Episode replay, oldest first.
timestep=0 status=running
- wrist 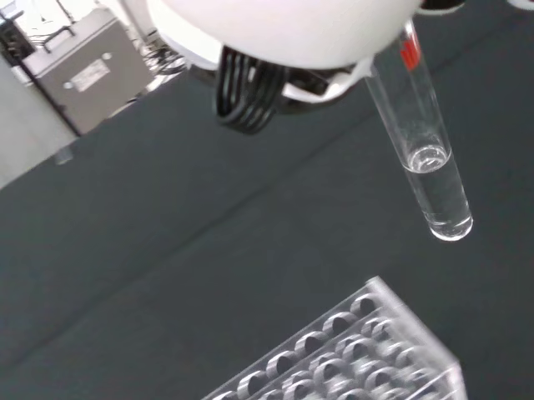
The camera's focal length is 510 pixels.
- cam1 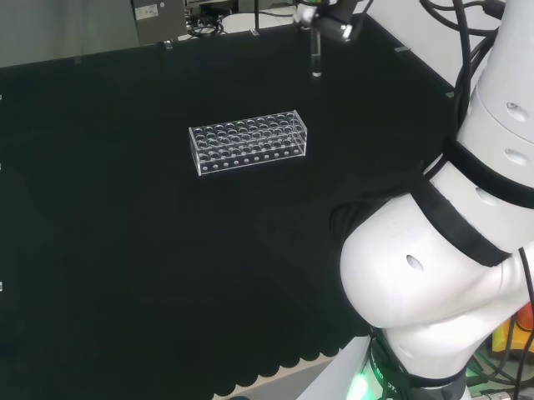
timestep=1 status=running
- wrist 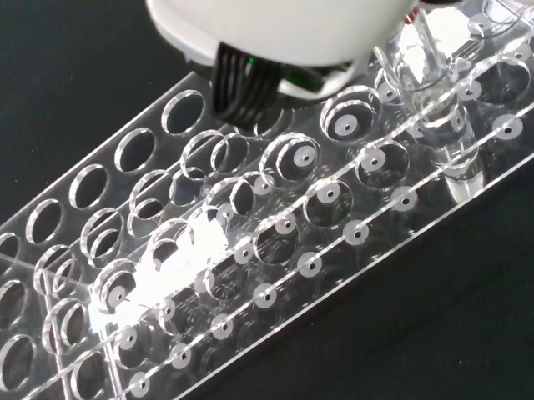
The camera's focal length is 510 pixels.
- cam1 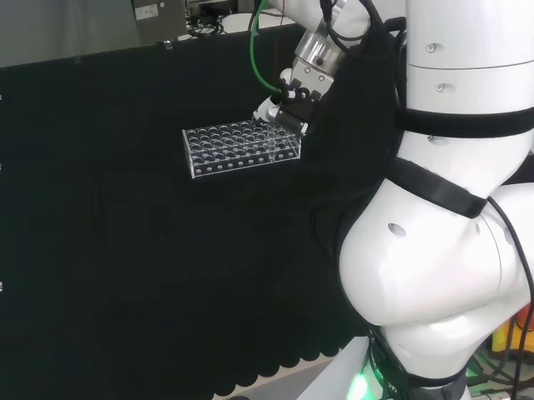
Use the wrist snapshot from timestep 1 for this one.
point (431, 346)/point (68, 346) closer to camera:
Point (431, 346).
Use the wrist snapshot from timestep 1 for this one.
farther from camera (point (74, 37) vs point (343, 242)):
Point (74, 37).
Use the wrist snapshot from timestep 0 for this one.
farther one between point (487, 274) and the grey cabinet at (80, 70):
The grey cabinet at (80, 70).
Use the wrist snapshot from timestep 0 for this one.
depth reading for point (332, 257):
475 millimeters.
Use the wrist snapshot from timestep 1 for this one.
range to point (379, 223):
212 millimeters.
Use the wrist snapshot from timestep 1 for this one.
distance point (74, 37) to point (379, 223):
290 millimeters.
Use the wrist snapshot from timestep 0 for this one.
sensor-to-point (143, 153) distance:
692 millimeters.
